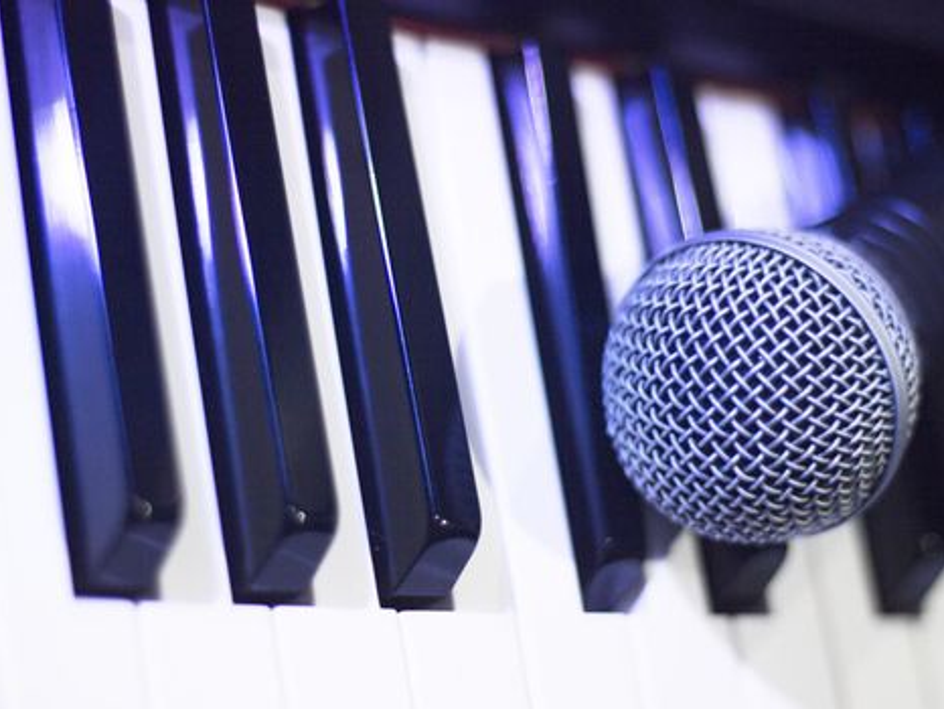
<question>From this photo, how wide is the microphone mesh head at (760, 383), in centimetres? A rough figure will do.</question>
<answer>5 cm.</answer>
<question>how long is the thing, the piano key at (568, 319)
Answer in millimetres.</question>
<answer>95 mm.</answer>
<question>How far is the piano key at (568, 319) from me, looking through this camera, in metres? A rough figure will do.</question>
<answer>0.40 m.</answer>
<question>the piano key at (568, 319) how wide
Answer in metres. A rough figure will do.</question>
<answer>0.01 m.</answer>
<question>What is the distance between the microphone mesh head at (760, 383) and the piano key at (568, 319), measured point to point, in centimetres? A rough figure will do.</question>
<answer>5 cm.</answer>
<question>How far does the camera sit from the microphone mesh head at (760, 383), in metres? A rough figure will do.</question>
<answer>0.37 m.</answer>
